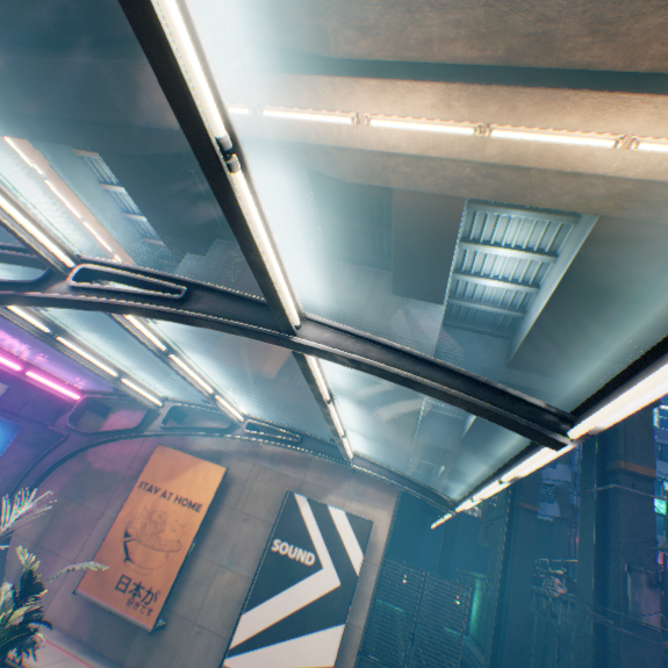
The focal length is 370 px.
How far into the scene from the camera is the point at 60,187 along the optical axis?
55.8ft

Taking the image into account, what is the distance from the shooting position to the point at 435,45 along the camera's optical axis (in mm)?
6890

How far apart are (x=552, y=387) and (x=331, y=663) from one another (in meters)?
13.3

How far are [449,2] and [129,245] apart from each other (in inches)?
747

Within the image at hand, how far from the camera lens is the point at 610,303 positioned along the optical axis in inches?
459

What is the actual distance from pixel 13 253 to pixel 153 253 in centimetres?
1738

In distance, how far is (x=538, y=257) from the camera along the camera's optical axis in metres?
12.7

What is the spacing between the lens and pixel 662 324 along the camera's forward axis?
14050mm

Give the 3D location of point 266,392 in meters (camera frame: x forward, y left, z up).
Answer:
(13.82, 2.48, -2.16)

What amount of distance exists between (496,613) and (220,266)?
27.8m

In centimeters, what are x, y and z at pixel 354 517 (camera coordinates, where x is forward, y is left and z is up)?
(1049, -61, -524)

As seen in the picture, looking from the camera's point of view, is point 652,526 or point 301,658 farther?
point 652,526

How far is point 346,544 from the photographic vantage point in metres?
10.2

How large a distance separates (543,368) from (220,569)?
48.0ft

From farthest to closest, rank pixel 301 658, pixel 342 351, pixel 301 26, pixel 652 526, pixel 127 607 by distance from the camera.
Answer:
pixel 652 526
pixel 127 607
pixel 301 658
pixel 301 26
pixel 342 351

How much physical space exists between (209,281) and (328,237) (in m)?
5.72

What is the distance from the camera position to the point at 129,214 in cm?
1935

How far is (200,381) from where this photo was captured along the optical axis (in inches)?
355

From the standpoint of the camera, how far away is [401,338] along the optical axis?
46.6ft

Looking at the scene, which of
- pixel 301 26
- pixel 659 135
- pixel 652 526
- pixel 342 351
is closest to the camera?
pixel 342 351

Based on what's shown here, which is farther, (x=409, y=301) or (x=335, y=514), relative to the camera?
(x=409, y=301)

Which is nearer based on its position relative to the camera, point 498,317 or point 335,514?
point 335,514

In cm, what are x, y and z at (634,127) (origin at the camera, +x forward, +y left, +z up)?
(630, -517, 354)
